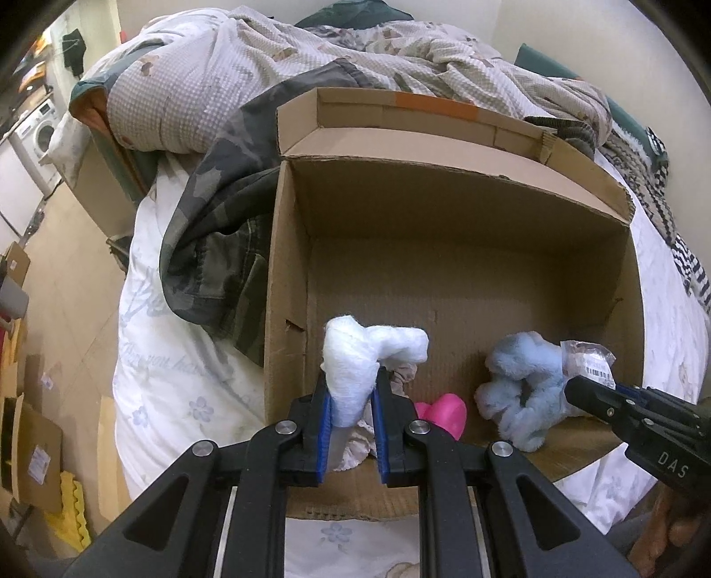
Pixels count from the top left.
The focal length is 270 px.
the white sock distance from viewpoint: 10 cm
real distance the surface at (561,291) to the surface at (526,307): 6 cm
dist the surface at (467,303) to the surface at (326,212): 14 cm
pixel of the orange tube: Not in frame
